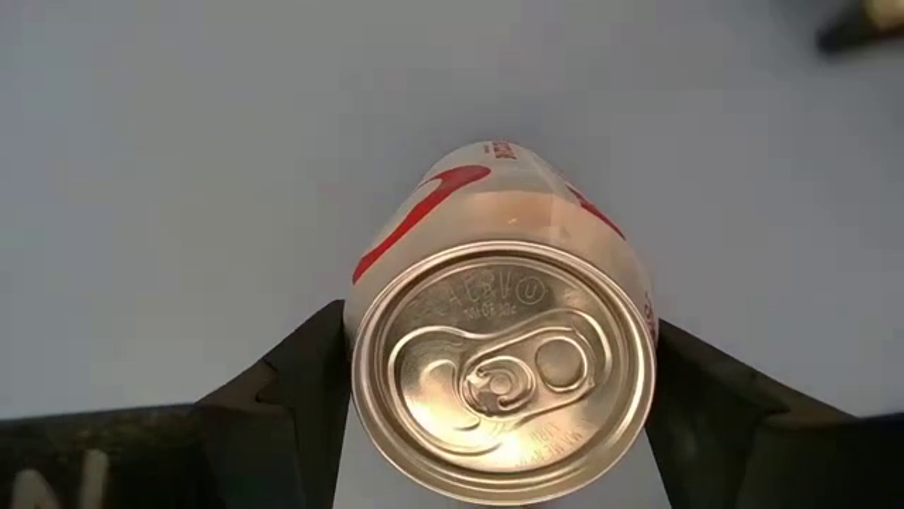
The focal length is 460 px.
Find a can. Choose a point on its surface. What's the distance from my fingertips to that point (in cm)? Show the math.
Where the fingertips would meet: at (501, 335), depth ≈ 10.9 cm
Can: at (500, 316), depth ≈ 8.4 cm
Ahead = object depth − fingertip depth = 8.4 − 10.9 = -2.5 cm
Right of the fingertips ≈ -0.3 cm
Down from the fingertips ≈ -0.8 cm
Straight-line distance = √(ahead² + right² + down²) = √((-2.5)² + (-0.3)² + (-0.8)²) = 2.6 cm
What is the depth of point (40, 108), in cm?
21.0
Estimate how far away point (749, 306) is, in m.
0.194
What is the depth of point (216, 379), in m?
0.239
